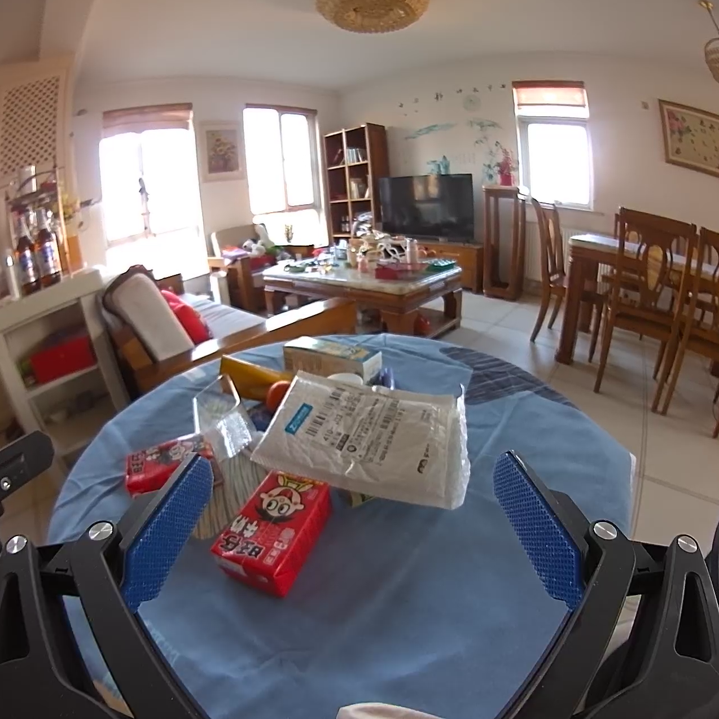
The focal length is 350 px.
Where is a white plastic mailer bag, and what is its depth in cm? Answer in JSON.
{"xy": [395, 445], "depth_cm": 25.6}
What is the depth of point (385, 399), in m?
0.294
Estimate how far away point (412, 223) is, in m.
3.779
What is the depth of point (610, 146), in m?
2.158
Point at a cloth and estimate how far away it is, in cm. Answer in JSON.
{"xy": [426, 610], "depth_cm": 16.9}
